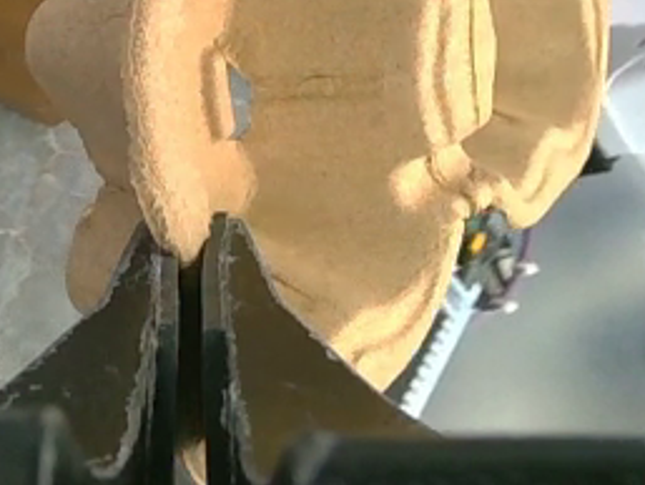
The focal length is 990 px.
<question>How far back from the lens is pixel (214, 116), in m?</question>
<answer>0.190 m from the camera.</answer>
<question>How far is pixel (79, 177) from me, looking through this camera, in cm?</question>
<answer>50.3 cm, roughly.</answer>
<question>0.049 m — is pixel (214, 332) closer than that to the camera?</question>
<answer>No</answer>
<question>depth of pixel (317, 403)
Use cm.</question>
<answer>Maybe 8.4 cm.</answer>
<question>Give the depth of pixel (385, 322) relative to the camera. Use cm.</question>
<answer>Somewhere near 19.0 cm.</answer>
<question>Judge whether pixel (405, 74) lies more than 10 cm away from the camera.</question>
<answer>Yes</answer>
